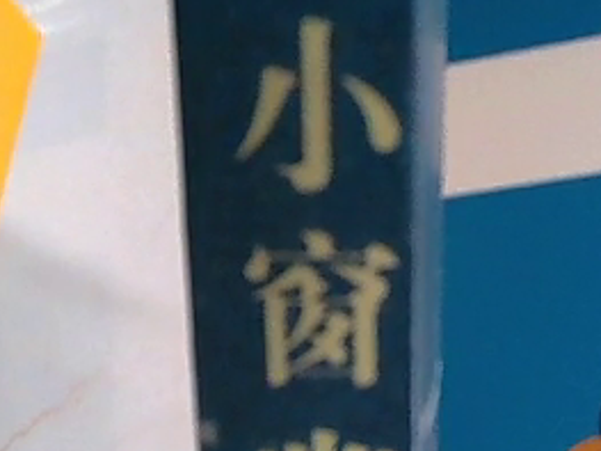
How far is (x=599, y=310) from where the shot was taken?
65.3 cm

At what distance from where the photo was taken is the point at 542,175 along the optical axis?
2.285 feet

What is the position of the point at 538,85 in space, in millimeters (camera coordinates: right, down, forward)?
(187, -108, 720)

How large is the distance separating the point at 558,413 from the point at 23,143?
1.353 ft

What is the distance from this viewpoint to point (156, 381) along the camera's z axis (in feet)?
1.77

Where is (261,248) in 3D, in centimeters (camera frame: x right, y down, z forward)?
(-0.2, 0.1, 4.5)

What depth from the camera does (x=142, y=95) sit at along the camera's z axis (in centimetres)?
59.8

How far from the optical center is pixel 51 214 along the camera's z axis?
458mm

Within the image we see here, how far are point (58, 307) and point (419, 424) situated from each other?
1.390 ft

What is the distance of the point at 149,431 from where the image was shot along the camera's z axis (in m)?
0.52

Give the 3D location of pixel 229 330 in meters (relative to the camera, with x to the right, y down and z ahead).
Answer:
(-0.004, 0.005, 0.046)

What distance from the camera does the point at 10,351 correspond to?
40.2cm

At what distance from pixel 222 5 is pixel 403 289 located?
0.052ft

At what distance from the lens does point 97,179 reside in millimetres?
515

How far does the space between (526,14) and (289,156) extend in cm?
73.9

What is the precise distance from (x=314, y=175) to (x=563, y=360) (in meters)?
0.64

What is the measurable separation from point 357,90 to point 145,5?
611mm

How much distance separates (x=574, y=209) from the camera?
681 mm
